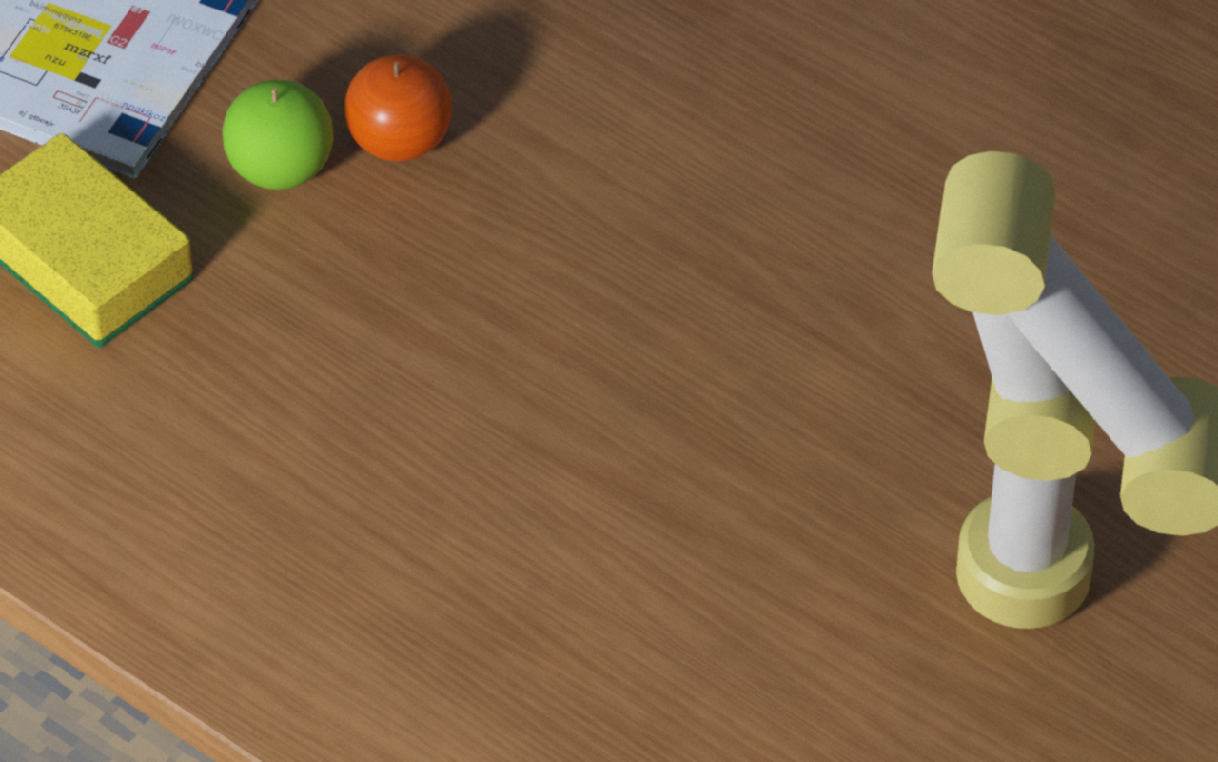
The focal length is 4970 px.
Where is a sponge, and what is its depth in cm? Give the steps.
Position in the image: (88, 241)
Endpoints: (37, 296), (130, 188)
Size in pixels = sqrt((130 - 37)^2 + (296 - 188)^2) = 143 px
Real size: about 8.1 cm
Depth = focal length * real size / size in pixels = 4970 * 8.1 / 143 = 281.5 cm
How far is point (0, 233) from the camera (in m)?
2.80
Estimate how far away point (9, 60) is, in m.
2.91
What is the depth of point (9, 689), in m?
3.68
